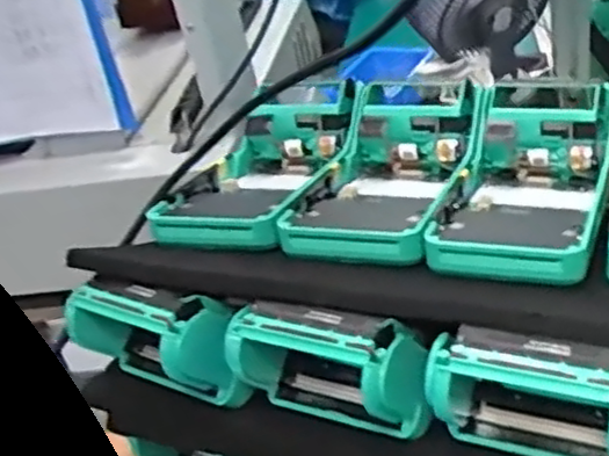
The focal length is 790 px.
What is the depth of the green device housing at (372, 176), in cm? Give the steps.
Edges: (281, 249), (483, 92)
True size ≈ 14.2 cm
Size in the image = √((483 - 281)² + (249 - 92)²) = 256 px
Depth = focal length · true size / size in the image = 790 · 14.2 / 256 = 43.8 cm
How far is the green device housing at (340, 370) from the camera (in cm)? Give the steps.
Edges: (225, 337), (424, 389)
True size ≈ 8.7 cm
Size in the image = √((424 - 225)² + (389 - 337)²) = 206 px
Depth = focal length · true size / size in the image = 790 · 8.7 / 206 = 33.4 cm
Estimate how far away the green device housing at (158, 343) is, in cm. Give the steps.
Edges: (65, 319), (251, 387)
True size ≈ 9.2 cm
Size in the image = √((251 - 65)² + (387 - 319)²) = 198 px
Depth = focal length · true size / size in the image = 790 · 9.2 / 198 = 36.7 cm
